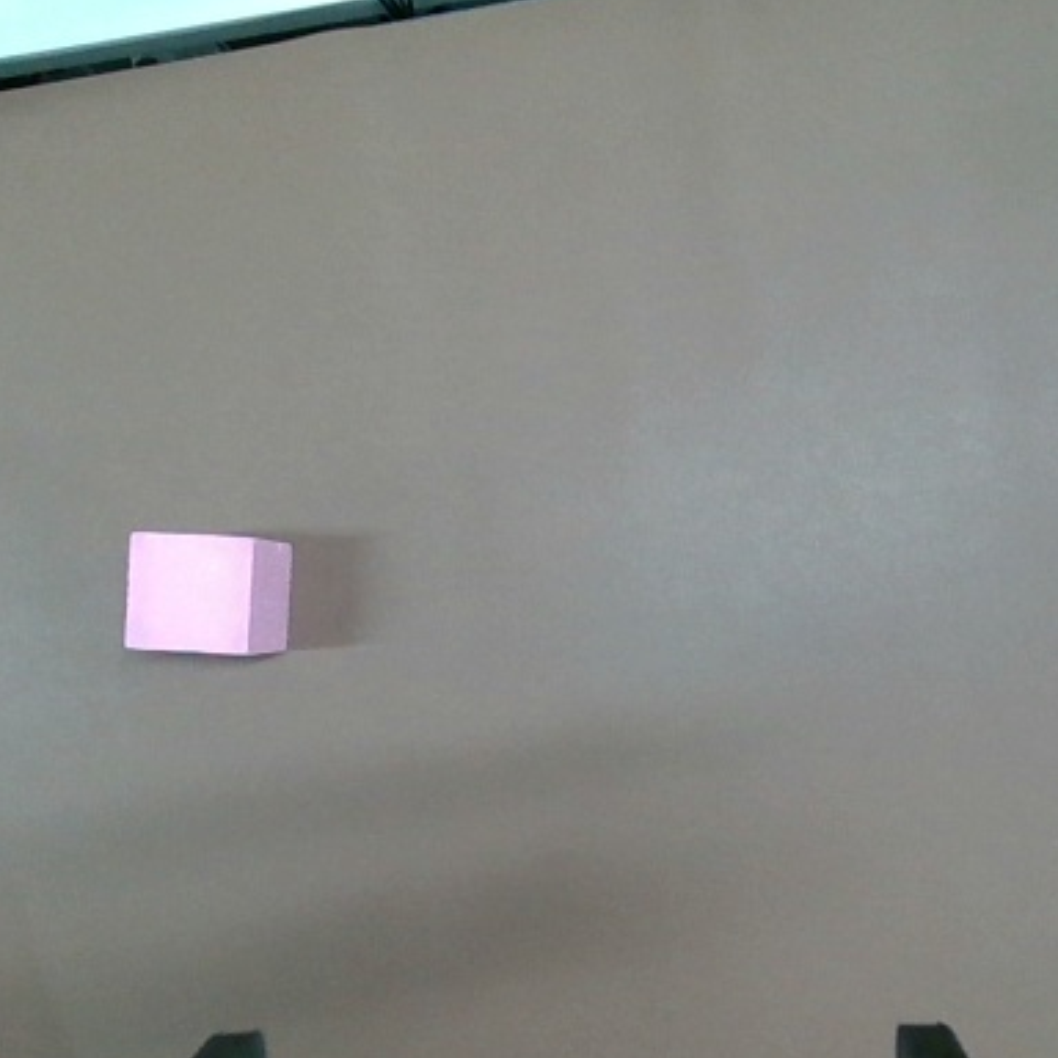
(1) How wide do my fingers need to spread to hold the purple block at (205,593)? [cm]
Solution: 7.7 cm
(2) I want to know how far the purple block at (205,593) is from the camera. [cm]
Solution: 52.9 cm
